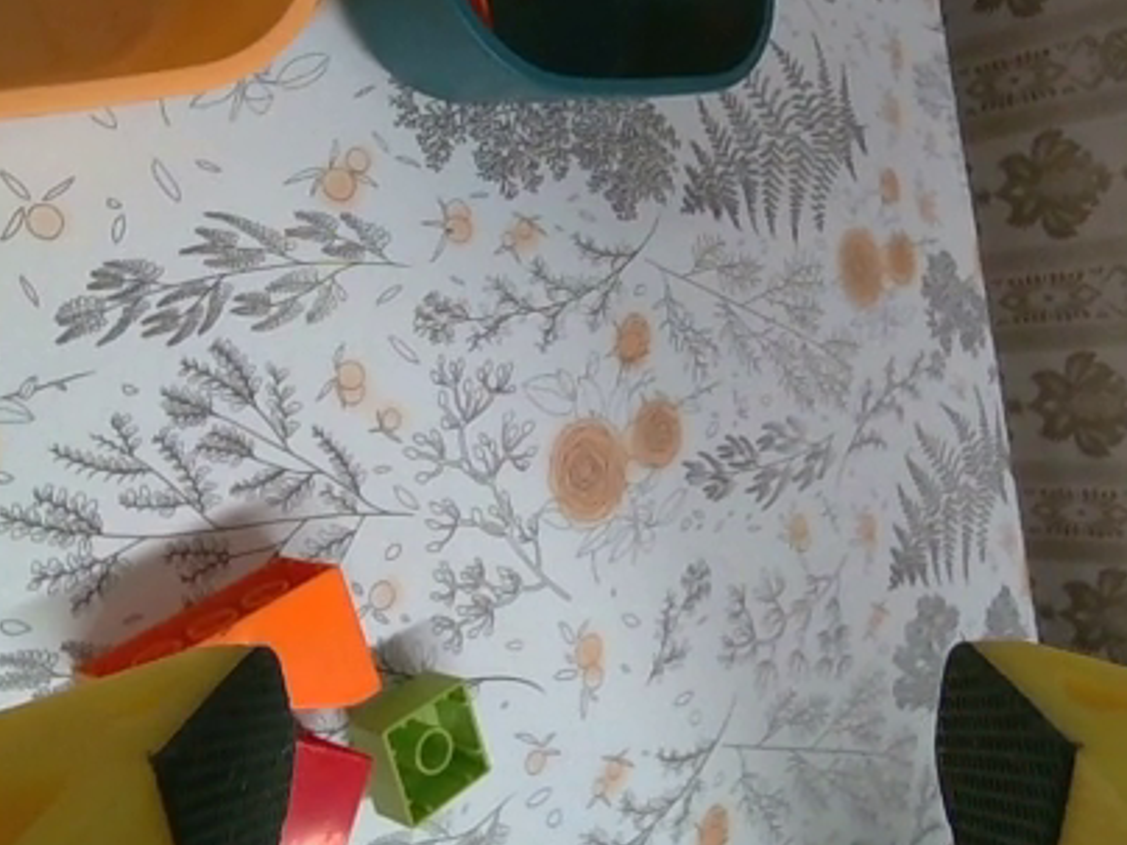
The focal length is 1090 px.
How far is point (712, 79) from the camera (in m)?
0.373
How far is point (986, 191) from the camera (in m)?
0.712
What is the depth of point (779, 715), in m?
0.472
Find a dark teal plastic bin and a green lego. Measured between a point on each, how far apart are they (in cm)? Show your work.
Dark teal plastic bin: at (659, 9), depth ~ 43.2 cm
Green lego: at (419, 734), depth ~ 31.9 cm
Gap across the image ~ 25.6 cm
Depth gap = 43.2 - 31.9 = 11.3 cm
Distance = sqrt(gap across the image**2 + depth gap**2) = sqrt(25.6**2 + 11.3**2) = 28.0 cm
